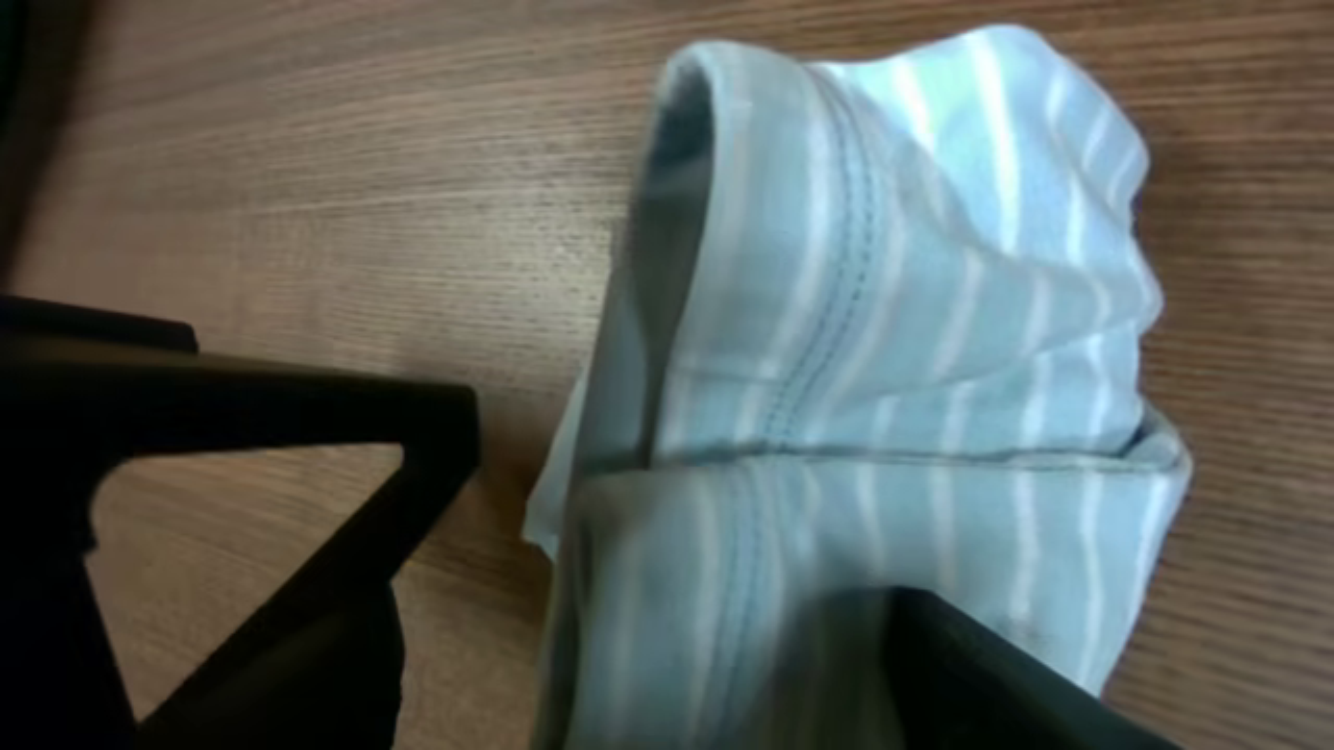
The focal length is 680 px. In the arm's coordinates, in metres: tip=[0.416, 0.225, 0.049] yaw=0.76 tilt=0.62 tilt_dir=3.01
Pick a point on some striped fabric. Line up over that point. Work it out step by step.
Striped fabric: at (859, 426)
Where the gripper would land: (659, 621)
Offset right in the picture ~ 0.026 m
Offset up in the picture ~ 0.028 m
Picture right, in the arm's axes = (cos(yaw), sin(yaw)) = (cos(0.76), sin(0.76)) = (0.725, 0.689)
Picture up, in the arm's axes = (-sin(yaw), cos(yaw)) = (-0.689, 0.725)
Move = offset right * picture right + offset up * picture up = 0.026 * (0.725, 0.689) + 0.028 * (-0.689, 0.725) = (0.000, 0.038) m
Goal = tip + move = (0.416, 0.225) + (0.000, 0.038) = (0.416, 0.263) m
Distance to move = sqrt(0.000**2 + 0.038**2) = 0.038 m
Lined up before moving (within 0.02 m)? 0.038 >= 0.02, so no
